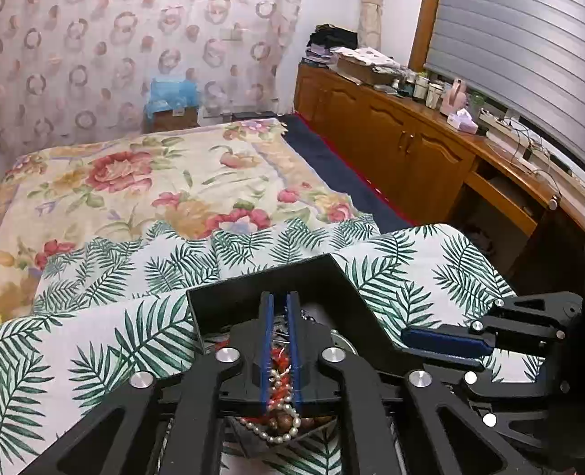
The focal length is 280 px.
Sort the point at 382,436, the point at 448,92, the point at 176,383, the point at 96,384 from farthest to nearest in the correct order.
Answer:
the point at 448,92, the point at 96,384, the point at 176,383, the point at 382,436

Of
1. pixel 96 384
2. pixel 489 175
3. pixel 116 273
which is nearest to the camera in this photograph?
pixel 96 384

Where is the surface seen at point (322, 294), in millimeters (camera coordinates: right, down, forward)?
(28, 54, 259)

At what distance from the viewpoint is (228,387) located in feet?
0.226

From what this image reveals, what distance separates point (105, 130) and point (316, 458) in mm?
2039

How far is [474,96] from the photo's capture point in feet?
3.798

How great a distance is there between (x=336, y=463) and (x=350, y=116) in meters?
1.767

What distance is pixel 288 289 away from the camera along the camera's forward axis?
0.240 m

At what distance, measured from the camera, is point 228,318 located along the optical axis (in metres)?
0.224

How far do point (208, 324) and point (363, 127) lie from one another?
63.48 inches

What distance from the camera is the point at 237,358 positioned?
7.6cm

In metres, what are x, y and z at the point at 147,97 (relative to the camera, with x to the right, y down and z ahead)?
(-0.968, -0.939, 1.514)

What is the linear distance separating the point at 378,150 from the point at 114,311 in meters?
1.566

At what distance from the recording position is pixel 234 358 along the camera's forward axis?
0.076 meters

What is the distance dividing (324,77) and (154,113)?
117.7cm

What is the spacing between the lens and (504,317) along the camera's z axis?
0.138m

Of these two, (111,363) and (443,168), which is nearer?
(111,363)

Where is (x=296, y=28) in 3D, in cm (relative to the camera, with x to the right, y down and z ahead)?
(4.7, -155.6, 165.3)

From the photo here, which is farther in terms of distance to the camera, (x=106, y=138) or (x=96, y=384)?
(x=106, y=138)

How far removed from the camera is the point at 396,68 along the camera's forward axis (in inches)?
55.13

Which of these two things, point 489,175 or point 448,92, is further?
point 448,92

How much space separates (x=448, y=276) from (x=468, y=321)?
7.0 cm

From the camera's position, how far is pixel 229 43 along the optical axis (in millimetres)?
1525
